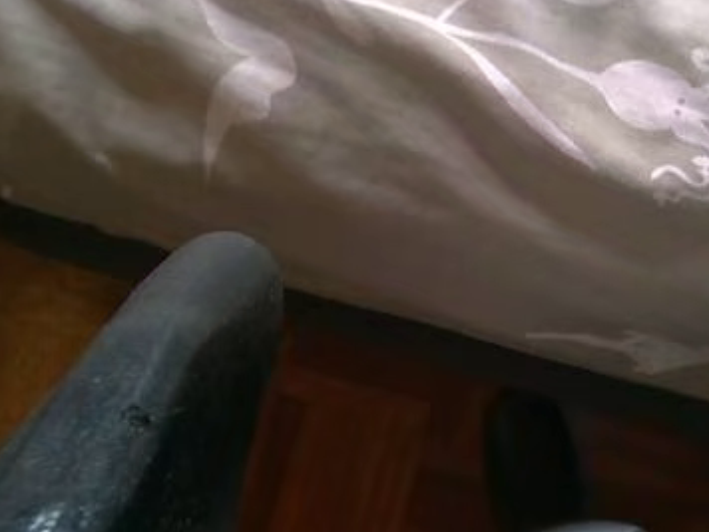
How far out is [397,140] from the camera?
243mm

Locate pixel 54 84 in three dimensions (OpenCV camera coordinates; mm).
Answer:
(-93, -57, 264)

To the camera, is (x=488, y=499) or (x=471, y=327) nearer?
(x=471, y=327)

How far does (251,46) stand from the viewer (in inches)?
9.62

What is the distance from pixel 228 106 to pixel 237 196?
3.2cm

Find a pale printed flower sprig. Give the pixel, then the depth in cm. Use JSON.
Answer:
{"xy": [482, 46], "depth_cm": 23.0}

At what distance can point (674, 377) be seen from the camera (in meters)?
0.301

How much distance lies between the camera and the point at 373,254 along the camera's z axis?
0.276 meters

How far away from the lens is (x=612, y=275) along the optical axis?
25.1 centimetres

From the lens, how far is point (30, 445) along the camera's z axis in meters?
0.065

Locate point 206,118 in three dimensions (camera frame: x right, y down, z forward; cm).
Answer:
(-4.5, -4.6, 25.5)

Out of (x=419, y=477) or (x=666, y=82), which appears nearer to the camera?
(x=666, y=82)

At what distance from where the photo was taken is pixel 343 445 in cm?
69.5

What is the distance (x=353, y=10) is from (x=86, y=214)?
0.131m

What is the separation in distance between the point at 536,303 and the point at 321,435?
45.2 centimetres

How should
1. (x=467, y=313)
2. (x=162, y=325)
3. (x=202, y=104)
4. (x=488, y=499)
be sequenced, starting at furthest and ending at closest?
(x=488, y=499) → (x=467, y=313) → (x=202, y=104) → (x=162, y=325)

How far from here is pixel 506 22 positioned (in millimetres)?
229

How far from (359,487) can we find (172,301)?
2.100 ft
